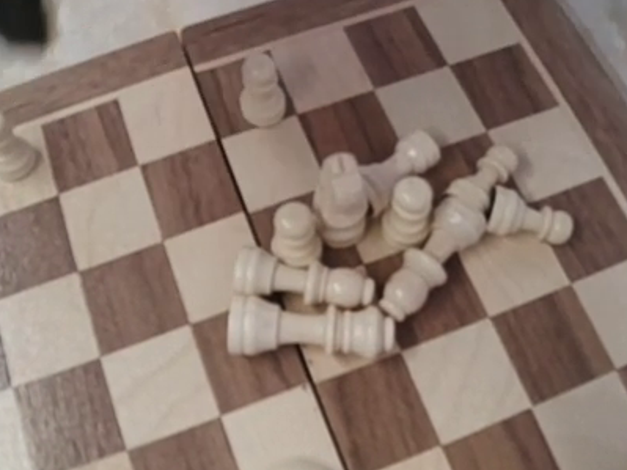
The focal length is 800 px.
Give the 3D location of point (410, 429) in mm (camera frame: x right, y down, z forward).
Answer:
(29, 57, 233)

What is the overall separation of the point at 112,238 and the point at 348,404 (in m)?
0.10

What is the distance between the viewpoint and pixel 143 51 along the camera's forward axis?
0.29 meters

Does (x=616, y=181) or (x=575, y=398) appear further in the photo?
(x=616, y=181)

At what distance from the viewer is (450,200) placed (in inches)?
9.77

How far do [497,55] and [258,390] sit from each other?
0.491 feet

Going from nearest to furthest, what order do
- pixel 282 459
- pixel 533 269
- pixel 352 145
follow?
pixel 282 459 → pixel 533 269 → pixel 352 145

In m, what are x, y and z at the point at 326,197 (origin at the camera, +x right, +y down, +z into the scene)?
(0.004, -0.011, 0.235)

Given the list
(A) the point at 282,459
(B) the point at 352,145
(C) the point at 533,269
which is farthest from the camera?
(B) the point at 352,145

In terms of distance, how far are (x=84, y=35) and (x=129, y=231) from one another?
4.54 inches

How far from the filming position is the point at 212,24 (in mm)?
298

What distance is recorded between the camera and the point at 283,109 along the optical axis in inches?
10.90

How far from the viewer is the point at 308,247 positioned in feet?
0.80

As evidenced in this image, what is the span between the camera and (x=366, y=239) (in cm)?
25.9

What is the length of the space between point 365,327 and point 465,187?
56 mm

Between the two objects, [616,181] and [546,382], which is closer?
[546,382]

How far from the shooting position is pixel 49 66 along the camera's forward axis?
32.4 cm

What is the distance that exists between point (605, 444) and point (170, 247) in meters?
0.15

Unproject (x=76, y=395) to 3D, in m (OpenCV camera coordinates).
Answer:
(-0.073, 0.050, 0.239)

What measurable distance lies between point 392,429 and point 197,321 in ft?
0.22

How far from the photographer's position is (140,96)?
28.5 cm

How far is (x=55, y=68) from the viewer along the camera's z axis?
0.32 metres

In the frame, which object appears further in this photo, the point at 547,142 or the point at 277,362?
the point at 547,142
